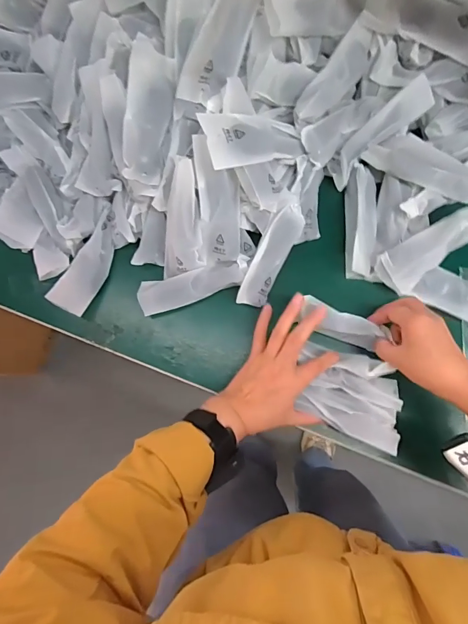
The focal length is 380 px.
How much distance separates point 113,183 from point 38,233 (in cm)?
11.9

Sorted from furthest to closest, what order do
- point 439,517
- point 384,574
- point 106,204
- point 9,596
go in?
point 439,517, point 106,204, point 9,596, point 384,574

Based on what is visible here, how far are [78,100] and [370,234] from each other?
0.405 m

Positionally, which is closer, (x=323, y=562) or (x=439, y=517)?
(x=323, y=562)

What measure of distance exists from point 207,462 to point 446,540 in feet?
3.432

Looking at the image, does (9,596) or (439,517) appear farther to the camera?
(439,517)

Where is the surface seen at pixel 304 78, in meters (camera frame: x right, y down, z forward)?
(0.084, -0.278, 0.458)

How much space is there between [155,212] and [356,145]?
27.1 cm

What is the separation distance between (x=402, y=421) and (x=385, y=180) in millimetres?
324

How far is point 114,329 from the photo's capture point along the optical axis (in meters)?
0.518

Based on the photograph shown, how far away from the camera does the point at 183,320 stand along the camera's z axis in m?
0.518

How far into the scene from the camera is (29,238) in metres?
0.499

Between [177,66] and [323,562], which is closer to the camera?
[323,562]

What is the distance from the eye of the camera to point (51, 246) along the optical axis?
0.510 meters

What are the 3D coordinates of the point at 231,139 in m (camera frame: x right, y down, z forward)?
(-0.003, -0.189, 0.423)

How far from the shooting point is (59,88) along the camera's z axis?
1.561 feet

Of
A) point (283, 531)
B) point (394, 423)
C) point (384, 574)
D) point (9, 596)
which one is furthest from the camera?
point (394, 423)

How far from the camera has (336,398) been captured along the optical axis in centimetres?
45.9

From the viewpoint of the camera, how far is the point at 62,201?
0.512m

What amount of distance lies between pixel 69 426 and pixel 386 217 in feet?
4.695

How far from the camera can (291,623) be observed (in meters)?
0.180

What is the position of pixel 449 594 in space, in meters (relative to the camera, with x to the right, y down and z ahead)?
(0.108, 0.142, 0.193)

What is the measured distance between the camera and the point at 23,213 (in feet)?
1.623
